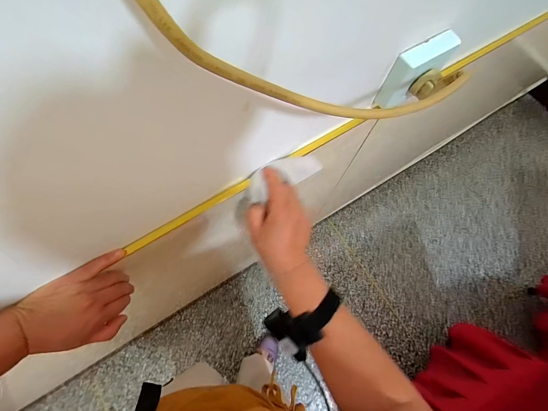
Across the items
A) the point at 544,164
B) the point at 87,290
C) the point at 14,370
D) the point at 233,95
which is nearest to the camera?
the point at 233,95

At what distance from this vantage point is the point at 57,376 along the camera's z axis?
3.795ft

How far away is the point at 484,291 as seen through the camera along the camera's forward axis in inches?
50.84

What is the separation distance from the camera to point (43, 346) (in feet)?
1.049

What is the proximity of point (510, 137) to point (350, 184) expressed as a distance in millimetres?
914

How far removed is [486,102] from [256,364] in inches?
60.79

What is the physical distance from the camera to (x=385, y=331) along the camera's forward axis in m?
1.219

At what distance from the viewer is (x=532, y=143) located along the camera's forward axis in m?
1.444

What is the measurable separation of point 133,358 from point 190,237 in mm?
544

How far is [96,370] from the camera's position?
1149mm

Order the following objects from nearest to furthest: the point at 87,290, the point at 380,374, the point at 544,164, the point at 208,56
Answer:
the point at 208,56 < the point at 380,374 < the point at 87,290 < the point at 544,164

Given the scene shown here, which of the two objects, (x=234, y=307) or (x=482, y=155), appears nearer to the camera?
(x=234, y=307)

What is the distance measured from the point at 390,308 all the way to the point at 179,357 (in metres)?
0.935

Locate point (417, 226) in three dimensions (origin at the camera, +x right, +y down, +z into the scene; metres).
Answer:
(0.698, 0.104, 1.366)

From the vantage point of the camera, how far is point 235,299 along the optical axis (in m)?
1.243

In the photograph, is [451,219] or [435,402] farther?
[451,219]

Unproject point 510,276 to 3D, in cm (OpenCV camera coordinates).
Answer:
(110.0, 32.9, 130.7)

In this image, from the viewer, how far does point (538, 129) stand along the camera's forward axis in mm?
1453

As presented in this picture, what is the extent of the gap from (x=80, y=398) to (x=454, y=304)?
5.343 ft

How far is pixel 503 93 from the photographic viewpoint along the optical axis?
4.223 ft

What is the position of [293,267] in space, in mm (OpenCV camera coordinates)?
(25, 81, 368)

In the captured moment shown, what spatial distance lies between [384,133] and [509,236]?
2.540 ft

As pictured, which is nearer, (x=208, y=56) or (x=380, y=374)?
(x=208, y=56)
